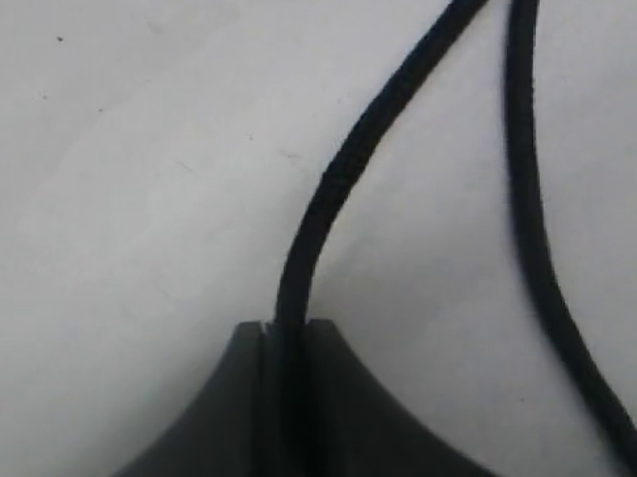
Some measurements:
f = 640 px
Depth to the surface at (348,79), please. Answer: Approx. 17.3cm.
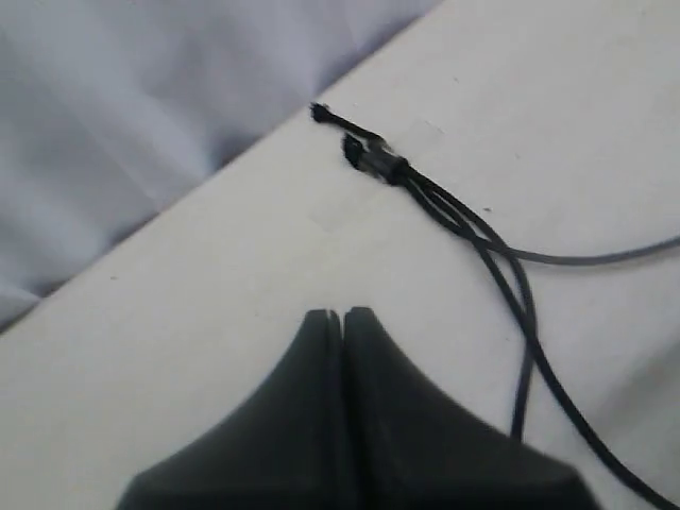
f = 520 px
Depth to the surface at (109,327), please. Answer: Approx. 44.2cm.
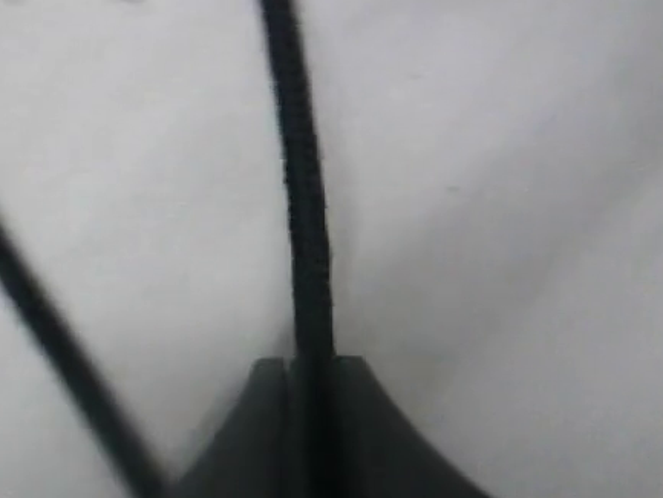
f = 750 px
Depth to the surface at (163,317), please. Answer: Approx. 13.9cm.
